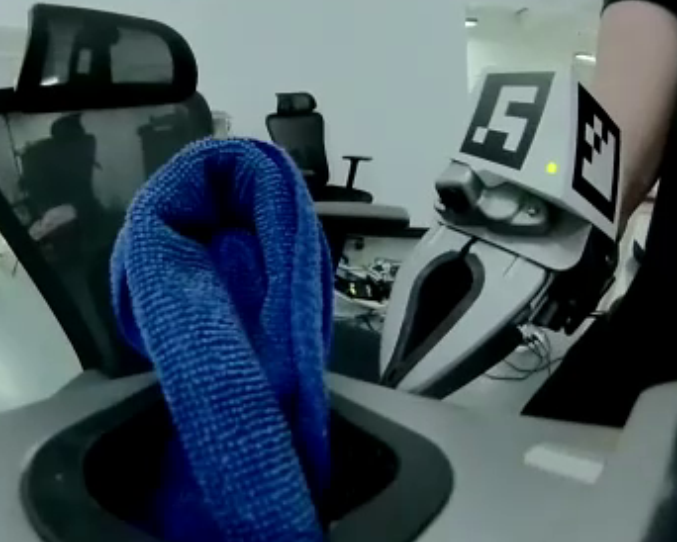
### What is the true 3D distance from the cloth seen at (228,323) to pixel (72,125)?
about 1.6 feet

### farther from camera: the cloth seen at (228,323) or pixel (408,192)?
pixel (408,192)

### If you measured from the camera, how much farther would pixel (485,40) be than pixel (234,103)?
about 4.9 feet

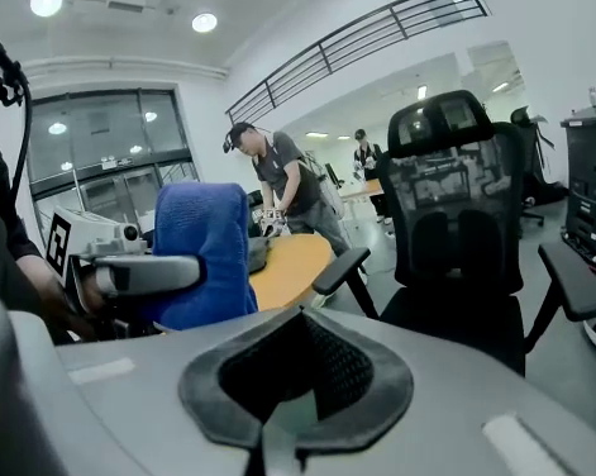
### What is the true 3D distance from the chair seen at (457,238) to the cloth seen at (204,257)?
about 2.4 feet

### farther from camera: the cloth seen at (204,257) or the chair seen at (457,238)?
the chair

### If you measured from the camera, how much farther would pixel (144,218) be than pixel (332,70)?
about 1.9 feet

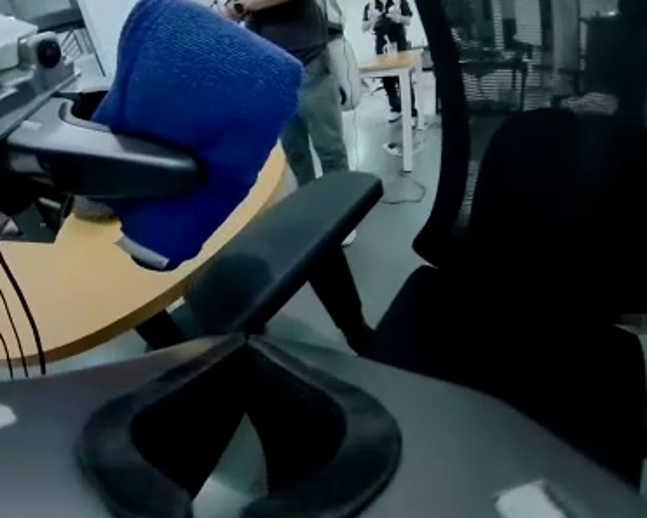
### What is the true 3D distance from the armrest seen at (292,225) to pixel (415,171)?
about 6.5 feet

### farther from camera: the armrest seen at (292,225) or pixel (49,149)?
the armrest seen at (292,225)

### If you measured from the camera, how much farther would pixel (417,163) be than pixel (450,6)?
about 5.9 feet

